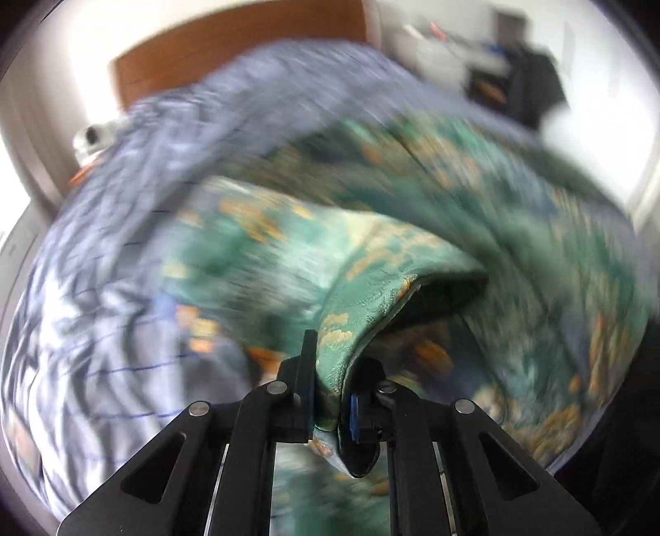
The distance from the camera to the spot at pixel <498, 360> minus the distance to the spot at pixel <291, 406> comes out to 93 mm.
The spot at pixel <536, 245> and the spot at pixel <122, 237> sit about 560 mm from each other.
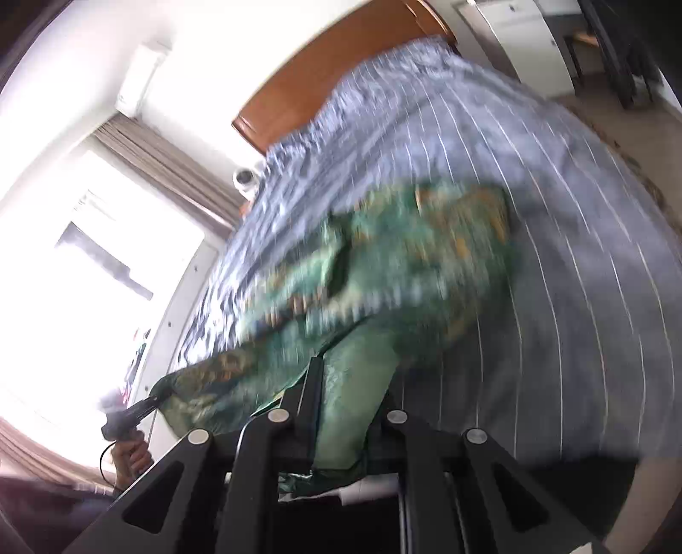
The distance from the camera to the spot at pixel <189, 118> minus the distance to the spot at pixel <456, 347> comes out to 1540 mm.
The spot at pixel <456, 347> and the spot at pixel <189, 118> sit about 2787 mm from each other.
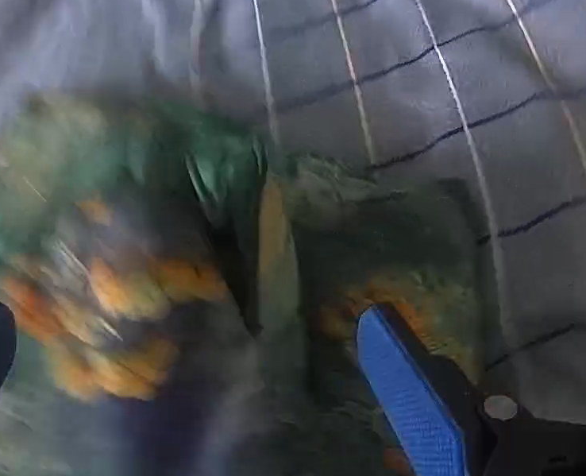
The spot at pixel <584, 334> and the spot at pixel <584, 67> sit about 113 mm from each other.
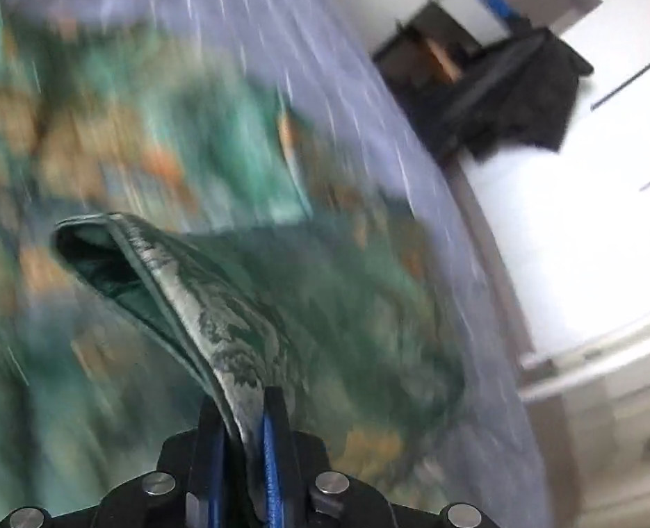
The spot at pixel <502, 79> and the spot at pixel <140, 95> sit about 1629 mm from each other.
